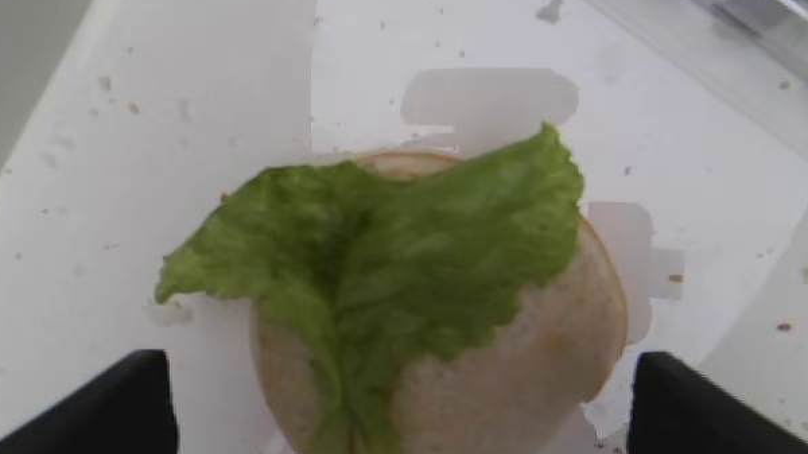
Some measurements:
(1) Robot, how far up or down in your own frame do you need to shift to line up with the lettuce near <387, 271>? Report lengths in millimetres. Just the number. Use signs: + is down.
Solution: -16
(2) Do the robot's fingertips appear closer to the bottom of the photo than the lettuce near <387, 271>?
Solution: yes
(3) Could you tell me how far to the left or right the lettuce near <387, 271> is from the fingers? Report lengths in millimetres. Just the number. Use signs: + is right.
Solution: -3
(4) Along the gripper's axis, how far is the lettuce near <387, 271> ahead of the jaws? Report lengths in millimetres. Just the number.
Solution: 20
